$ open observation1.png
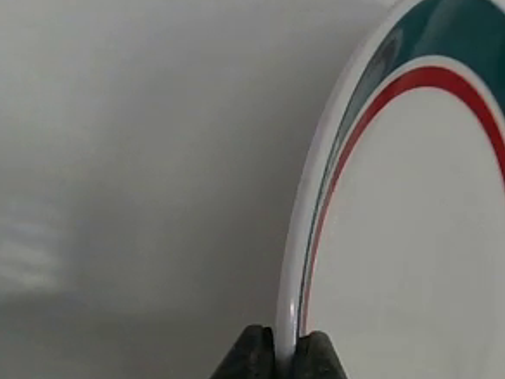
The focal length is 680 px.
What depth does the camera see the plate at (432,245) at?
227 millimeters
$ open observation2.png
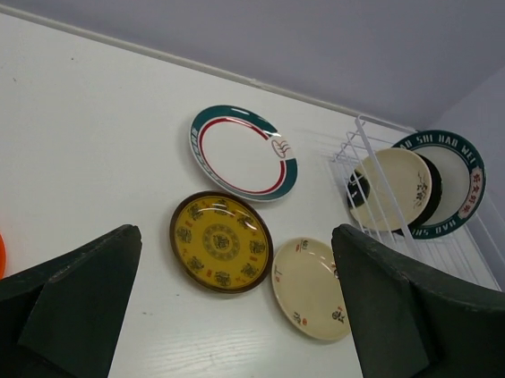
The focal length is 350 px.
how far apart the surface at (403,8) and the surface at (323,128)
279 millimeters
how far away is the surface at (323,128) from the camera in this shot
773 millimeters
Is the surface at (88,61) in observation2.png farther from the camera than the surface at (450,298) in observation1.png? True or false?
True
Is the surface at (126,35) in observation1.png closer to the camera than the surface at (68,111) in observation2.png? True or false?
True
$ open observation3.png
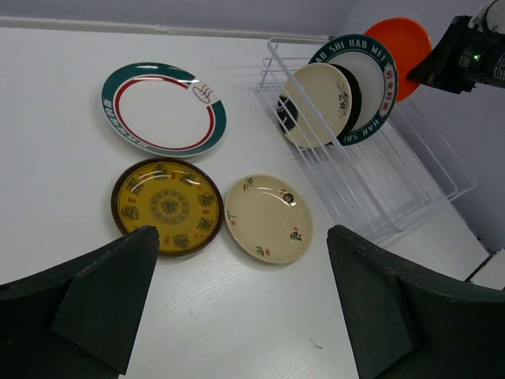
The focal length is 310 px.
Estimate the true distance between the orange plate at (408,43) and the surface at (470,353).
603 millimeters
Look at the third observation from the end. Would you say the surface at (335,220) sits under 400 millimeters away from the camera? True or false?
True
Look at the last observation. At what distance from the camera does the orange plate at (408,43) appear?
531 millimeters
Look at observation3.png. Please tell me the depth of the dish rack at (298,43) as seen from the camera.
841 millimeters
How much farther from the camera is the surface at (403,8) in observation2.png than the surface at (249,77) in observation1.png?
489 millimeters
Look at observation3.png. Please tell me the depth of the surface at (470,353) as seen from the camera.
55 millimeters
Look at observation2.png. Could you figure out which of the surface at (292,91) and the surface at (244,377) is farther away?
The surface at (292,91)
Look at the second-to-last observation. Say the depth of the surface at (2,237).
357 millimeters
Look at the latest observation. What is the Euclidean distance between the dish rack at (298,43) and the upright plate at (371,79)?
375 millimeters
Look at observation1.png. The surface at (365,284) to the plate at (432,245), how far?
34 millimeters
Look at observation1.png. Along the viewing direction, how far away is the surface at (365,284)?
208 millimeters
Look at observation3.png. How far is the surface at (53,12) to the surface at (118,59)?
131 millimeters
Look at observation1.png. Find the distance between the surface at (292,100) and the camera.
205 millimeters
